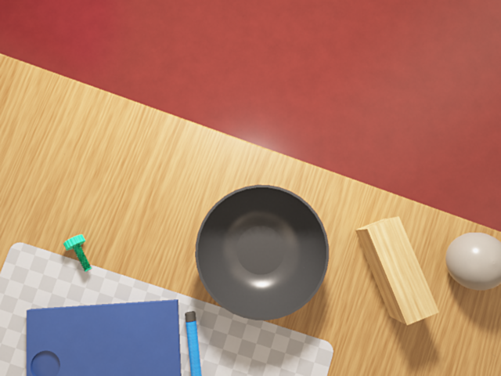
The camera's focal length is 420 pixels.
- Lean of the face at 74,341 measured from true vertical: 90 deg
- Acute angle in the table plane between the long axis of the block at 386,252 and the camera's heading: 25 deg
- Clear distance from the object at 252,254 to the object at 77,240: 0.136 m
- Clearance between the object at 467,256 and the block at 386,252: 0.039 m
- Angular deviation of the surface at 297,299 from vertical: 20 deg
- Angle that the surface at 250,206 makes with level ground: 49 deg
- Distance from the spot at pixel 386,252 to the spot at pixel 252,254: 0.158 m
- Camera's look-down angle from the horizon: 83 deg
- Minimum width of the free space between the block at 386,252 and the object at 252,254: 0.047 m
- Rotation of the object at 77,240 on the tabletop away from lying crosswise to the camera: 61 deg
